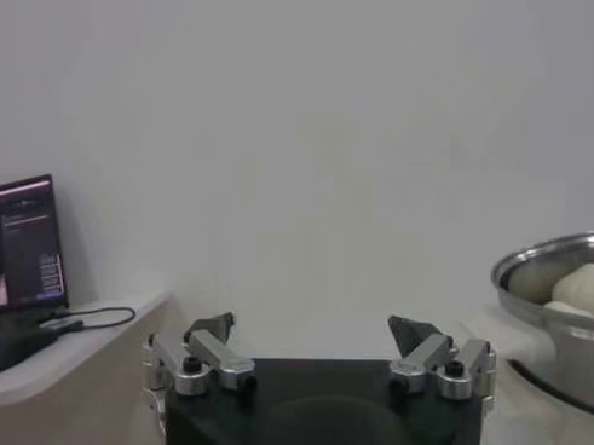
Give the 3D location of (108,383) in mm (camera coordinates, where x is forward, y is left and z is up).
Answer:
(777, 372, -318)

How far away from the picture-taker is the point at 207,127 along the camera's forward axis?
0.704 metres

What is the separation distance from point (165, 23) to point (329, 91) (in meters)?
0.314

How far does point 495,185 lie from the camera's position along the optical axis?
2.143 feet

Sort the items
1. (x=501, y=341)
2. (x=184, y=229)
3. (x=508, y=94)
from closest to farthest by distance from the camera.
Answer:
1. (x=501, y=341)
2. (x=508, y=94)
3. (x=184, y=229)

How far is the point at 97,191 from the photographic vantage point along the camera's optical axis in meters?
0.738

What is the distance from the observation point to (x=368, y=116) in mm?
668

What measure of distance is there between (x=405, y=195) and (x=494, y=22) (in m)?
0.302

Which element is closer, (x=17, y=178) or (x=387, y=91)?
(x=387, y=91)

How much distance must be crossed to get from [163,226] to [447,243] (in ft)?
1.647

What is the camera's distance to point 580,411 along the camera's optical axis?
0.954 ft

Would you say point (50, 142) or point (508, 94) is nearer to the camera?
point (508, 94)

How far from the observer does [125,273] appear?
2.447 ft

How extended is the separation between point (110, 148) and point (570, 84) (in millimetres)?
782

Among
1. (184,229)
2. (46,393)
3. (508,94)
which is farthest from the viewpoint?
(46,393)

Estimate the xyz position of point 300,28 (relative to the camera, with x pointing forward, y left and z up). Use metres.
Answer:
(0.666, -0.006, 0.325)

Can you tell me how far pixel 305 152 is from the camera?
68.7 cm

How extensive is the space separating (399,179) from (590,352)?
431 mm

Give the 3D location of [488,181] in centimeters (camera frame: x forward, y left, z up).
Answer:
(65.4, -31.5, 6.7)

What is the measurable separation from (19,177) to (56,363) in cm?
45.7

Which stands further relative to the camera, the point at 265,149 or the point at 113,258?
the point at 113,258

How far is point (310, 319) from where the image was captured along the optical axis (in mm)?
713

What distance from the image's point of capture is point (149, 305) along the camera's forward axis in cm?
66.5
